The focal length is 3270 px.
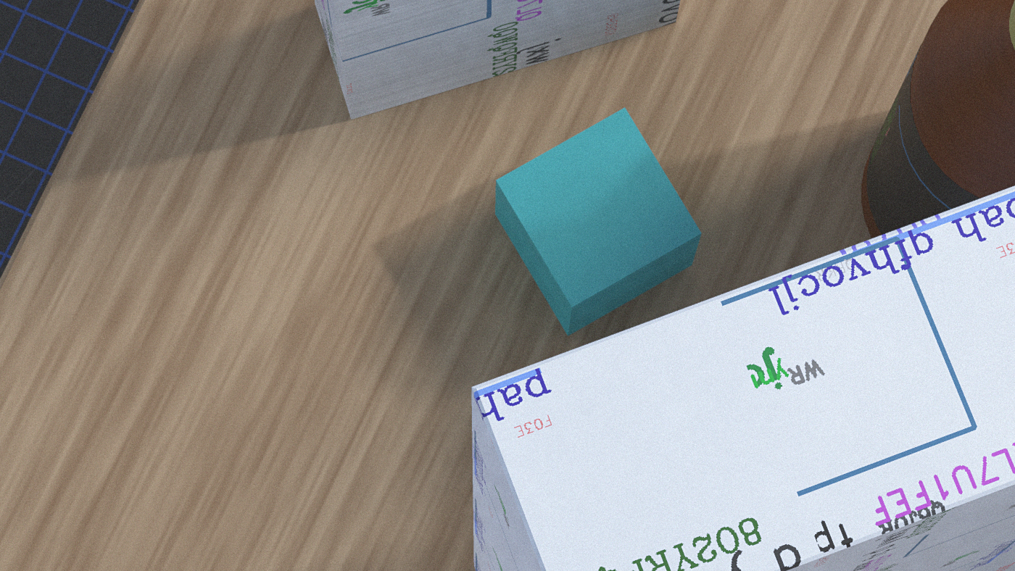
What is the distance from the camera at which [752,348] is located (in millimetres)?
662

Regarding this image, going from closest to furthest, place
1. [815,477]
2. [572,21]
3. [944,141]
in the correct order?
[815,477]
[944,141]
[572,21]

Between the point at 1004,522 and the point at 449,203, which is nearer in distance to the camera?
the point at 1004,522

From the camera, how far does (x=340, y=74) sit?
0.959 m

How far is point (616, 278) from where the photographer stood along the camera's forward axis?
36.47 inches

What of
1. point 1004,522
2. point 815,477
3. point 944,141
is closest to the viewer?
point 815,477

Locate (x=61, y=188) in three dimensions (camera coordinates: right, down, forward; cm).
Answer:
(-13.3, -2.9, 97.4)

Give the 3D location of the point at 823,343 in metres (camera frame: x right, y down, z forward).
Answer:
(0.064, 0.012, 0.663)

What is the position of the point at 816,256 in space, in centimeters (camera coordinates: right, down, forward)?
(9.2, -0.9, 97.2)

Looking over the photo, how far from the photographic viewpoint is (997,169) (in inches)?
32.91

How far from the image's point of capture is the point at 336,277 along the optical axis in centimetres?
97.0

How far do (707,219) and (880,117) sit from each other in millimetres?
61

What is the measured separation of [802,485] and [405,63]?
0.313 metres

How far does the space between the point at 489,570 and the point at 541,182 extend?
124 millimetres

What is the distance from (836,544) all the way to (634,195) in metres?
0.289

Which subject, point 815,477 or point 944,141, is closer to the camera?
point 815,477

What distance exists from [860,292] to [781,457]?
0.124 feet

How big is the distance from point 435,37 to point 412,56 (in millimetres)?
15

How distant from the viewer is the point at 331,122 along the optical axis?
97.9 cm

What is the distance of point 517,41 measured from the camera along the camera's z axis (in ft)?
3.124

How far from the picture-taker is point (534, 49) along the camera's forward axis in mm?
966

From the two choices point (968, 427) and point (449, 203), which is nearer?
point (968, 427)

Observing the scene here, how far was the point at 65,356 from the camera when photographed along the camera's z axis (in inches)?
37.95
